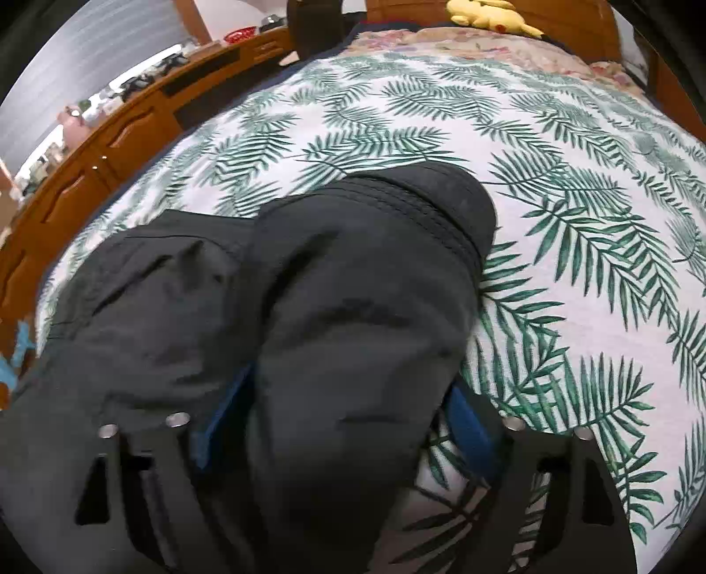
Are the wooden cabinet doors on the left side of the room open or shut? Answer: Shut
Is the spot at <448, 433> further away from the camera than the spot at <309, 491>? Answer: yes
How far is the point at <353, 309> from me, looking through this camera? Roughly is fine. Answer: approximately 93mm
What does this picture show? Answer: A gripper is at a piece of dark clothing lying on a bed with a white and green leaf-patterned cover, with a yellow plush toy near the headboard and wooden cabinets to the left.
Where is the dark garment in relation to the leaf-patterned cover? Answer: The dark garment is on the leaf-patterned cover.
